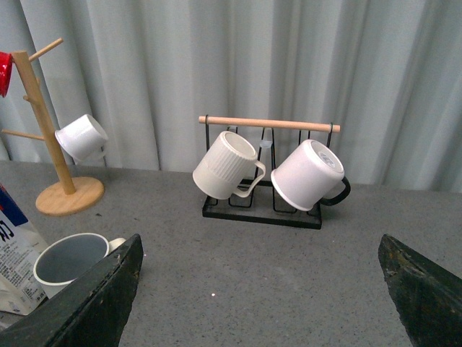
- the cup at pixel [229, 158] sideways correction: 1.2cm to the left
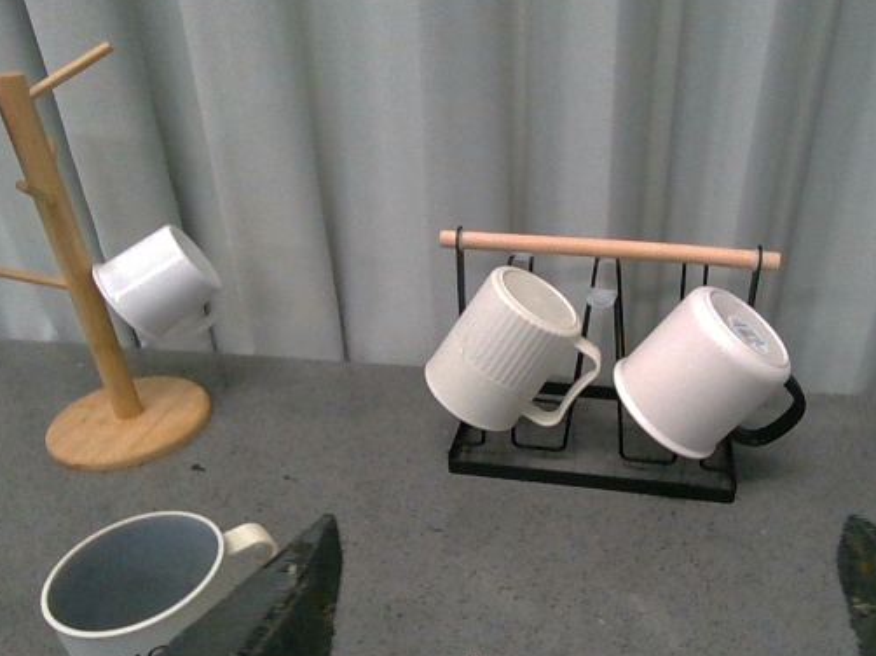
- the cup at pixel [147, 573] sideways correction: 21.3cm to the left
